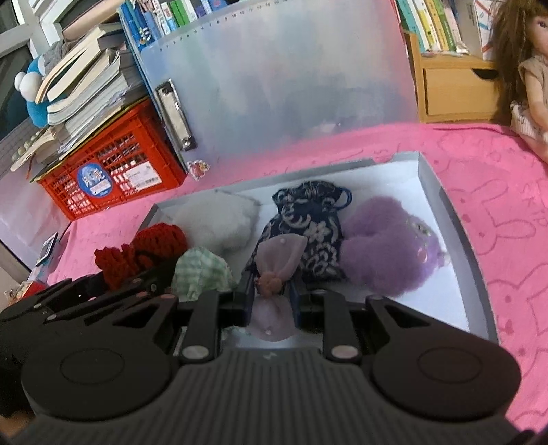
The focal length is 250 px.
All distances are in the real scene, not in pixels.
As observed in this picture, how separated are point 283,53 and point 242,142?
12.8 cm

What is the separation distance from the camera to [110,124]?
30.2cm

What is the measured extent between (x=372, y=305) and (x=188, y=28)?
0.335m

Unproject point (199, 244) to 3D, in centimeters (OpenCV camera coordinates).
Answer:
(-6.0, 2.3, 20.9)

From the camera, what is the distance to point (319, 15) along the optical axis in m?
0.221

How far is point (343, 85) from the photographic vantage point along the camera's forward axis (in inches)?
10.72

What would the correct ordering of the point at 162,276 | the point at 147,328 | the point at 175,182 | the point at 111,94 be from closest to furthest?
the point at 147,328 < the point at 162,276 < the point at 111,94 < the point at 175,182

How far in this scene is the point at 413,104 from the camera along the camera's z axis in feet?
0.857

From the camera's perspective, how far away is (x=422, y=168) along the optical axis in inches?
7.89

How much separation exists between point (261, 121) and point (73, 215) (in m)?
0.510

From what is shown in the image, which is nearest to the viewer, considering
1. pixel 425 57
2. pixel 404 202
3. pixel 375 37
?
pixel 404 202

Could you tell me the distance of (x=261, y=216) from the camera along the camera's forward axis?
25.1 centimetres

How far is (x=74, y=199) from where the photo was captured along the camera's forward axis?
445 mm

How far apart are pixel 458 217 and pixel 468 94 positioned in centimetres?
24.6

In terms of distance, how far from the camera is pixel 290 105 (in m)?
0.296

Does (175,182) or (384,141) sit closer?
(384,141)

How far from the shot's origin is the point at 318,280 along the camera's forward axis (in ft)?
0.564

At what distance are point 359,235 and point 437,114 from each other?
25.9 centimetres

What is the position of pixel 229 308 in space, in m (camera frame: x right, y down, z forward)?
(-0.015, 0.034, 0.091)

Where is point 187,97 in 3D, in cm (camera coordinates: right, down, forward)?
(-10.7, -15.5, 29.1)

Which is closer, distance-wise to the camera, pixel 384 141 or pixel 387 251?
pixel 387 251

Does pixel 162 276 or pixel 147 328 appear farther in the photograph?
pixel 162 276

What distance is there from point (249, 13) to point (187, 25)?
0.077 m
